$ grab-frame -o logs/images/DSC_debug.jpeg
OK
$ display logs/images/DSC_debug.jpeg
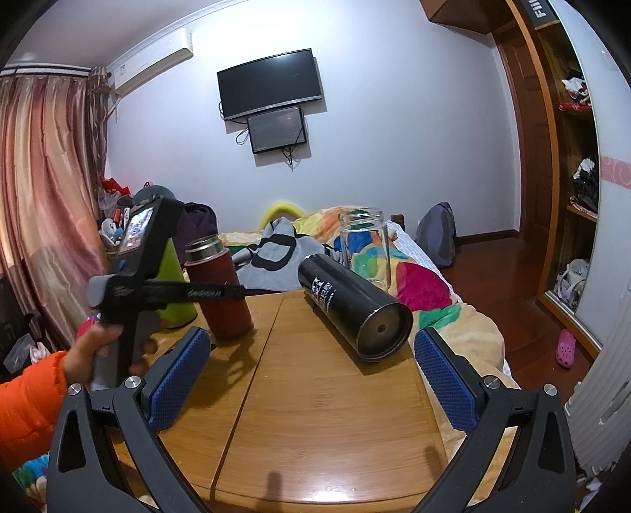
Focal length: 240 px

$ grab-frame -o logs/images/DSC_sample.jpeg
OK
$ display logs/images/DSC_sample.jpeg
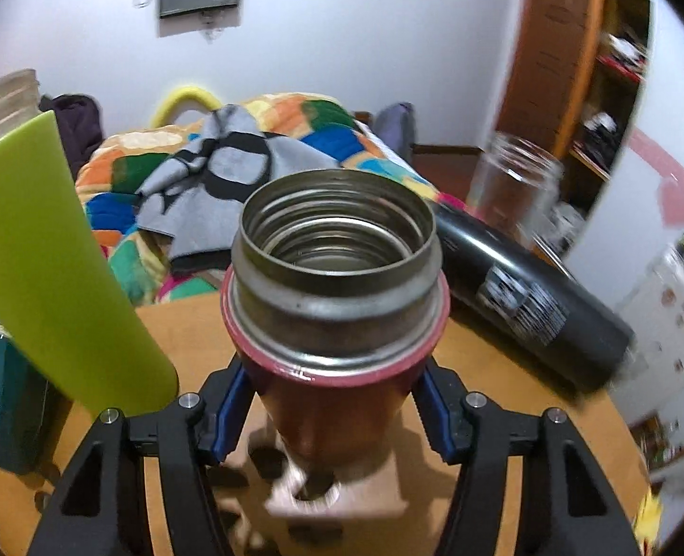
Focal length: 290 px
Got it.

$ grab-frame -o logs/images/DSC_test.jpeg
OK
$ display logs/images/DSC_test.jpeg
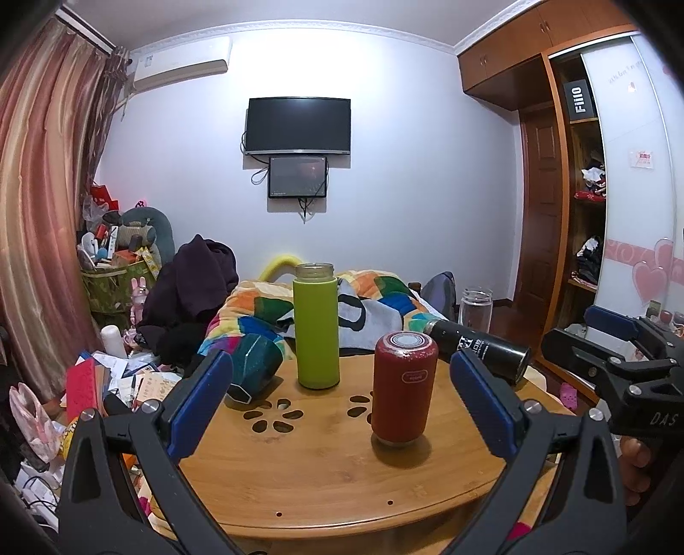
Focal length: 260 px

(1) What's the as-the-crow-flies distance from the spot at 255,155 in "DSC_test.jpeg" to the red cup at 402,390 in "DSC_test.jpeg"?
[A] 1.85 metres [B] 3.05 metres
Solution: A
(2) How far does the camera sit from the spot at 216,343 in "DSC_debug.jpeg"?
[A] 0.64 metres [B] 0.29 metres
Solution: B
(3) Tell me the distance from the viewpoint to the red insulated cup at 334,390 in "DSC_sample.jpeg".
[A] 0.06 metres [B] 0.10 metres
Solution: A
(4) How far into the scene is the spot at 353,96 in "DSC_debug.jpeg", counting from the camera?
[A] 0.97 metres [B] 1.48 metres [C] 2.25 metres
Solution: B
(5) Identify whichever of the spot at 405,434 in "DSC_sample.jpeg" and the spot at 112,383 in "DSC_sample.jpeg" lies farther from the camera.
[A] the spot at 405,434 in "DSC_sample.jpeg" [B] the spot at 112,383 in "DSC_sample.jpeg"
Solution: A
